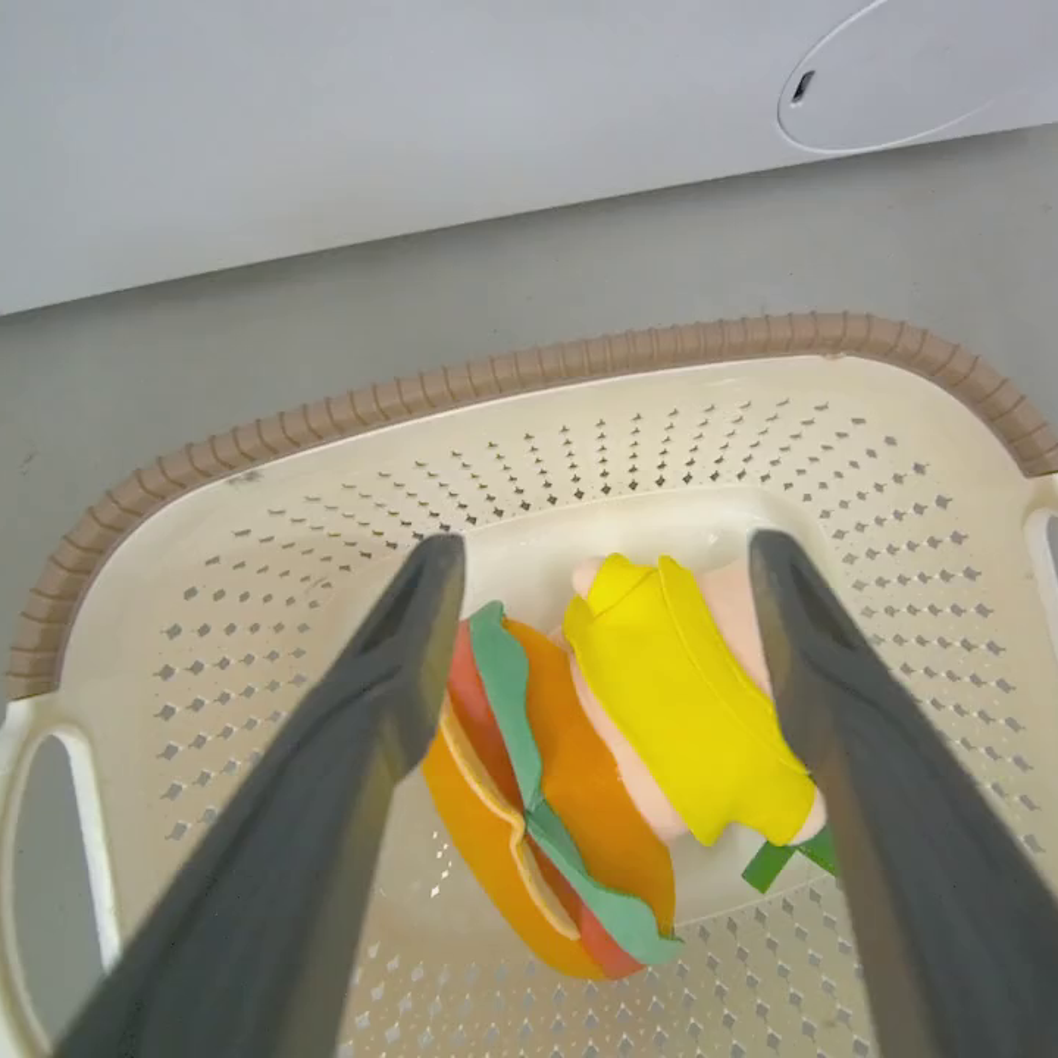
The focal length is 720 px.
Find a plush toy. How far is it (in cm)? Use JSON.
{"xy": [606, 751], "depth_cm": 25.3}
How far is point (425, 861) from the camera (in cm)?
32.0
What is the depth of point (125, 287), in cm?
35.2
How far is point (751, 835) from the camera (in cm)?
31.2
